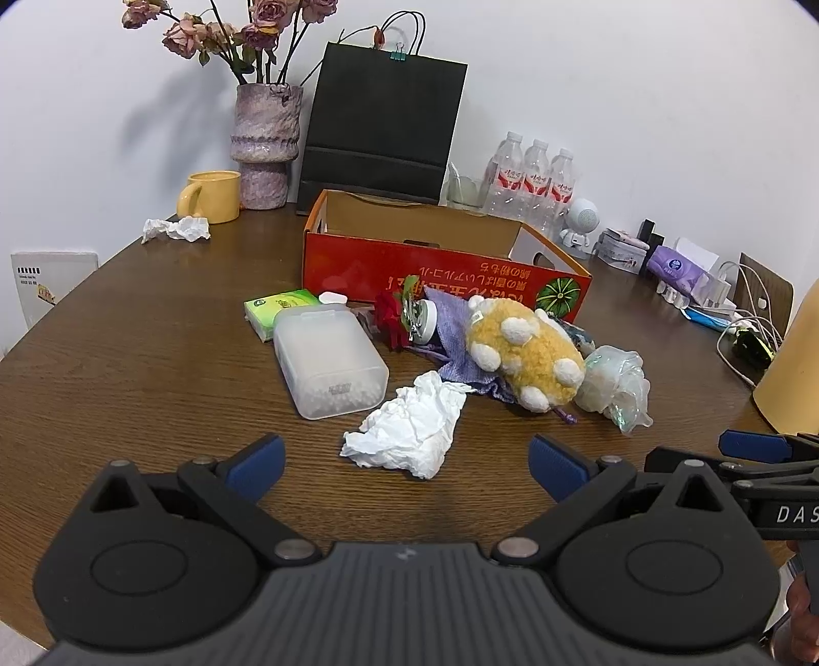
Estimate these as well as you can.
**In the wrist camera image, does the orange box located at [362, 244] need to be moved right or left to be at the yellow-and-white plush toy?**
Right.

**Horizontal direction for moving the frosted plastic tub located at [333, 371] to the yellow-and-white plush toy? (left/right)**
Right.

**In the image, is the frosted plastic tub located at [333, 371] up or down from the orange box located at [362, 244]?**
Down.

**I need to know whether the frosted plastic tub located at [333, 371] is too wide for fingers that open to 0.044 m. Is it?**
Yes.

